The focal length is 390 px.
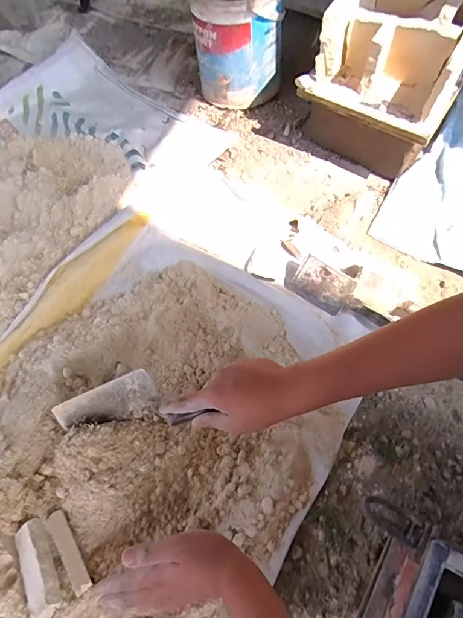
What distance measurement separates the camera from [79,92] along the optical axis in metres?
0.91

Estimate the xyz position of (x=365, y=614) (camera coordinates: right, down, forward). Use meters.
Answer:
(0.162, 0.369, 0.439)

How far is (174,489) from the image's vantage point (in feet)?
1.64

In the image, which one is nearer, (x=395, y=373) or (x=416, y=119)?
(x=395, y=373)

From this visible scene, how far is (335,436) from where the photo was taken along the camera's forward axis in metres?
0.55

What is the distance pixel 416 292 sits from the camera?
26.35 inches

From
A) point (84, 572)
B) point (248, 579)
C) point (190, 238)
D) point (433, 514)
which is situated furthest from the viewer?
point (190, 238)

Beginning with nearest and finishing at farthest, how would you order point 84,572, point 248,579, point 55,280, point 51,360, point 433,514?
1. point 248,579
2. point 84,572
3. point 433,514
4. point 51,360
5. point 55,280

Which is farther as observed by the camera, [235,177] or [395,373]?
[235,177]

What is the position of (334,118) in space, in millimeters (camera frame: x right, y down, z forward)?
(181, -329, 709)

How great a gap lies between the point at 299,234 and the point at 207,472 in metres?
0.42

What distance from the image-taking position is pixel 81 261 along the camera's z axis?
66.1cm

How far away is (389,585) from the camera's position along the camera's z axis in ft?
1.46

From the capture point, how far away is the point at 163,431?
53.0 cm

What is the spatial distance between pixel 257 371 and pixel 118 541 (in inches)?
11.23

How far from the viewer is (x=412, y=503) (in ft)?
1.66

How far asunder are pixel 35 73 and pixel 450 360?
3.343 ft

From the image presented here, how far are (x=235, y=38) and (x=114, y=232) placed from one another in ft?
1.39

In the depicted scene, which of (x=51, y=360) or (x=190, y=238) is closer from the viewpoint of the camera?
(x=51, y=360)

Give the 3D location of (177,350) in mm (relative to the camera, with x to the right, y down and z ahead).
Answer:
(-87, 70, 622)

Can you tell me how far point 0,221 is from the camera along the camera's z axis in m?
0.73

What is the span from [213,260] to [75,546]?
1.528 feet

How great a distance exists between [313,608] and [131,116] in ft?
3.12
